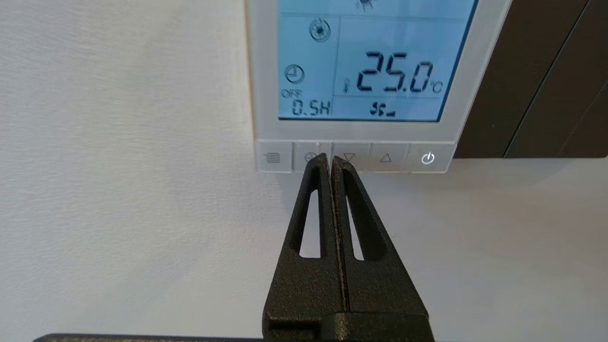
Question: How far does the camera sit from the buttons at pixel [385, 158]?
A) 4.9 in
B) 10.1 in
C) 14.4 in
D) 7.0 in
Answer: A)

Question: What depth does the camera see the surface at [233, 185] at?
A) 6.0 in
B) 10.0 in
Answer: A)

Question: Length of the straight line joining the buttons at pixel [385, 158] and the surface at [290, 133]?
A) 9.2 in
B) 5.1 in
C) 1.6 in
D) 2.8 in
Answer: C)

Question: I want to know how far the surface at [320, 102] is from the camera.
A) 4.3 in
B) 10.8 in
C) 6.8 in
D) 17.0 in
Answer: A)

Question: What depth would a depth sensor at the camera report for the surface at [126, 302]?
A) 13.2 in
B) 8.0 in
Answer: B)

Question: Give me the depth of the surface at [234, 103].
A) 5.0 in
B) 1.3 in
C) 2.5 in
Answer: A)

